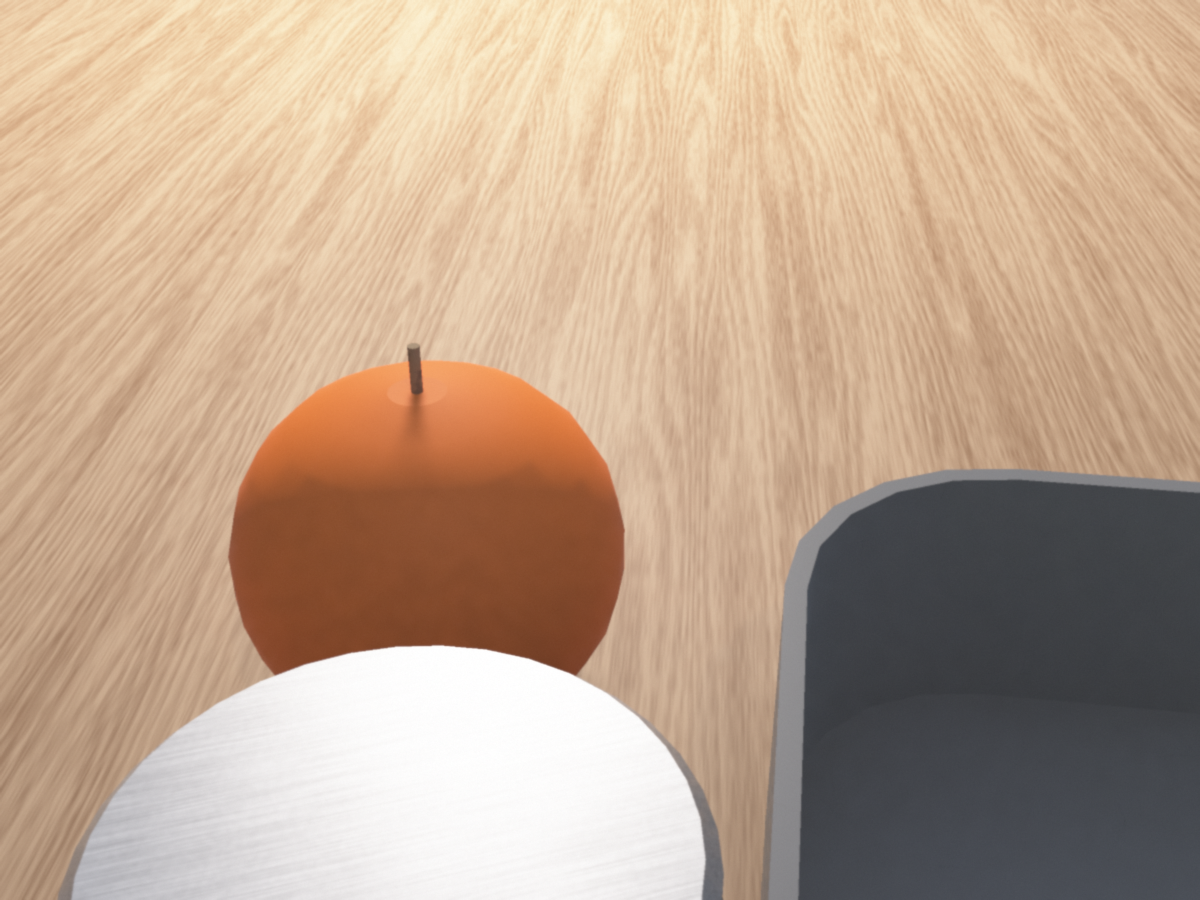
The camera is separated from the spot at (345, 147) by 24.5 inches.
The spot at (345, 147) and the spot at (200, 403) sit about 9.1 inches from each other.
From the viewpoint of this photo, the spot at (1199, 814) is 10.9 inches away.
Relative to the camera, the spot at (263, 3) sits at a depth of 33.1 inches.
